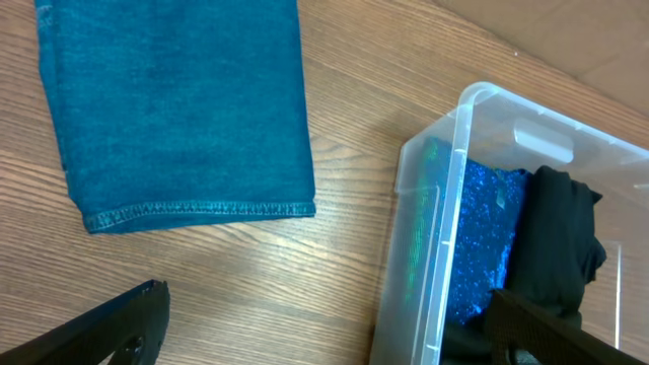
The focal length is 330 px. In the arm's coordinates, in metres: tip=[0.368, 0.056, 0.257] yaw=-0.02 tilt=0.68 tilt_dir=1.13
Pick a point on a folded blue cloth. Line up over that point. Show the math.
Folded blue cloth: at (173, 101)
Where the gripper would land: (244, 253)
Error right in the picture ≈ -0.072 m
Error up in the picture ≈ 0.134 m
Picture right, in the arm's axes = (cos(yaw), sin(yaw)) = (cos(-0.02), sin(-0.02)) = (1.000, -0.020)
Picture up, in the arm's axes = (-sin(yaw), cos(yaw)) = (0.020, 1.000)
Move = error right · picture right + error up · picture up = -0.072 · (1.000, -0.020) + 0.134 · (0.020, 1.000) = (-0.069, 0.135) m
New position = tip + move = (0.368, 0.056) + (-0.069, 0.135) = (0.299, 0.191) m
Length of the move = √((-0.069)² + 0.135²) = 0.152 m
Lined up before moving (within 0.02 m)? 0.152 ≥ 0.02, so no
